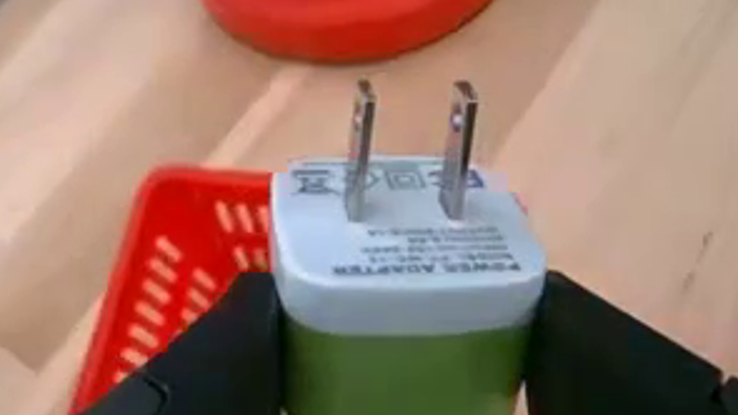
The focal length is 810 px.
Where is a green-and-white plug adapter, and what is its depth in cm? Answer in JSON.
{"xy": [411, 261], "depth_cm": 9.4}
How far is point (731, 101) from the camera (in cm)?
28.4
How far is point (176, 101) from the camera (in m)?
0.327
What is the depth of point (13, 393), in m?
0.278
